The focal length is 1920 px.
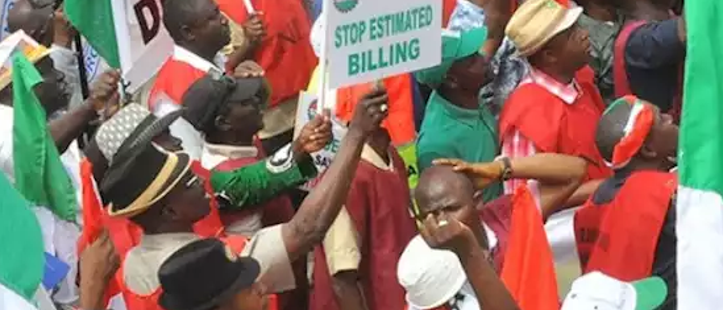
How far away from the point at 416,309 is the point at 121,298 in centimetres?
98

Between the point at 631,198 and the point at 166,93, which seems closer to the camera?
the point at 631,198

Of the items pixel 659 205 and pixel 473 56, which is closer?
pixel 659 205

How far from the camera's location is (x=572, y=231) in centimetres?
654

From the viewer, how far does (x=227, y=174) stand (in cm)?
646

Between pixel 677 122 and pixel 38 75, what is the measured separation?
2.39 meters

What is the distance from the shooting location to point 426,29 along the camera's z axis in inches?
263

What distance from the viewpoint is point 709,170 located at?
15.1 feet

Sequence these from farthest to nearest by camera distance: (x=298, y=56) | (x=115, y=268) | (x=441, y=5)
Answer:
(x=298, y=56) > (x=441, y=5) > (x=115, y=268)

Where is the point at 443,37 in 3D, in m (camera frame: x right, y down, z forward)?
(0.30, -0.43, 7.01)

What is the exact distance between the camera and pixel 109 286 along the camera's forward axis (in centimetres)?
577

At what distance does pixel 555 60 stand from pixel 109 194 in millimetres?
1906

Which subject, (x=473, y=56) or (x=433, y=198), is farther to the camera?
(x=473, y=56)

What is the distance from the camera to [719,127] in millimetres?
4650

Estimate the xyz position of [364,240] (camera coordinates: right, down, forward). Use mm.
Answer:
(10, 294, 6607)

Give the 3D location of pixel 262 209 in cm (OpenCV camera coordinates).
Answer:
(-34, 18, 663)

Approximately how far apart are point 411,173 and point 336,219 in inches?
39.3

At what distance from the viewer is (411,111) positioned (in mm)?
7602

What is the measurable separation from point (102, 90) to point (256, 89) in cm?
73

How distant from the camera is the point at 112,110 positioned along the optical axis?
7.33 m

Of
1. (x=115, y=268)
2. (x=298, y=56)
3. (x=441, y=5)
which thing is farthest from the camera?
(x=298, y=56)

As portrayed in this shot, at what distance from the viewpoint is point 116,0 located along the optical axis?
7.80 metres

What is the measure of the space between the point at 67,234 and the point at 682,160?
2.32m
